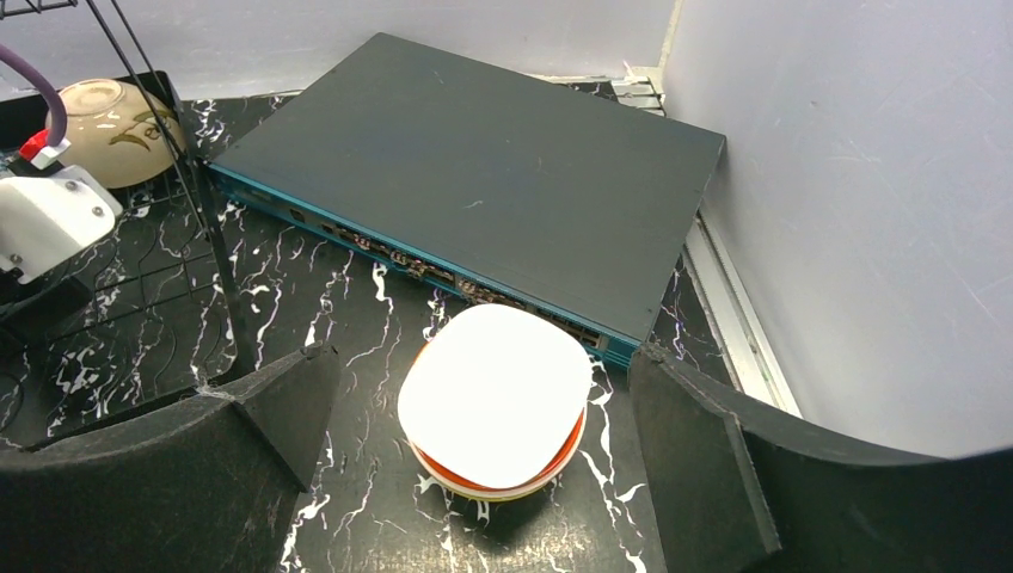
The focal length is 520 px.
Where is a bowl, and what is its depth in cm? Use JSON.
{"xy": [114, 134], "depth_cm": 47.8}
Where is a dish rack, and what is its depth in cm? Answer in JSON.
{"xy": [128, 337], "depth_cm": 43.1}
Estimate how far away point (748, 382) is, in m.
0.439
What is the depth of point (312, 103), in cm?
55.7
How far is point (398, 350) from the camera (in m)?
0.434
